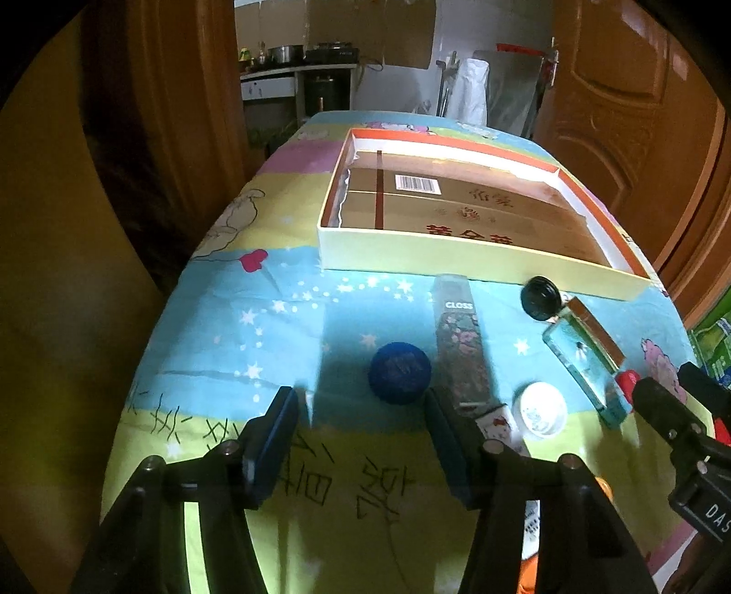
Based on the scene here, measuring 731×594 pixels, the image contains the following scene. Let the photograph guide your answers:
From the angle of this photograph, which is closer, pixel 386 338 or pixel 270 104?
pixel 386 338

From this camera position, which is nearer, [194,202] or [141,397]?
[141,397]

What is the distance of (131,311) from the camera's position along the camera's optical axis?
0.139 meters

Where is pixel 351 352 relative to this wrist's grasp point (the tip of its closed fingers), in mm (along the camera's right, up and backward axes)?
(-6, 18, -14)

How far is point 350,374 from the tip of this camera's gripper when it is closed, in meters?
0.012

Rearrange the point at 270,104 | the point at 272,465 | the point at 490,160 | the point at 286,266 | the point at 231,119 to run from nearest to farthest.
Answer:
1. the point at 272,465
2. the point at 286,266
3. the point at 231,119
4. the point at 490,160
5. the point at 270,104

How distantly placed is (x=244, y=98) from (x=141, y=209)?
171.1cm

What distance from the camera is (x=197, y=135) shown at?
0.170 metres

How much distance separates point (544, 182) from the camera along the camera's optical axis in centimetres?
29.9

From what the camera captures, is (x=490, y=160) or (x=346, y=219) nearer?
(x=346, y=219)

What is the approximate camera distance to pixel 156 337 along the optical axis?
0.143 m

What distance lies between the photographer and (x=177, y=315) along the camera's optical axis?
153 millimetres

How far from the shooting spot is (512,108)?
1077 millimetres

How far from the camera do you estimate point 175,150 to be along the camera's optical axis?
155 millimetres

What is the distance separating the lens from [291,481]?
0.104 meters

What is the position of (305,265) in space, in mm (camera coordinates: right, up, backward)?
(-38, 36, -181)

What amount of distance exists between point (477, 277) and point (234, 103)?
0.928ft

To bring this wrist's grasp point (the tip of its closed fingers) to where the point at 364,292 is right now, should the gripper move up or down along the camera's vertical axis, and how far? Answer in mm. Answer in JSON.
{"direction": "up", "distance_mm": 51}

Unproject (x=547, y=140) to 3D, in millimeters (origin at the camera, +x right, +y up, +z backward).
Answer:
(738, 713, -766)

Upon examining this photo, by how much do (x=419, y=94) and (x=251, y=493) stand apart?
89.55 inches

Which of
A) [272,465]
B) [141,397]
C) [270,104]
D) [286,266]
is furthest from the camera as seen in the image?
[270,104]

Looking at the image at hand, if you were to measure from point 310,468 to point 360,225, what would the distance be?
0.550 feet

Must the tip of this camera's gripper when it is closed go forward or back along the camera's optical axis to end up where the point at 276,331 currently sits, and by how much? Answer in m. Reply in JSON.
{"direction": "forward", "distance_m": 0.019}

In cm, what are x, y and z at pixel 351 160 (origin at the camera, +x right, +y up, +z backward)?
(-1.2, 17.7, -27.7)

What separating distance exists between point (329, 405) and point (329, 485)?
38 mm

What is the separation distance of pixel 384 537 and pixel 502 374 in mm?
103

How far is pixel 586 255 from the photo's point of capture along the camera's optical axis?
8.21 inches
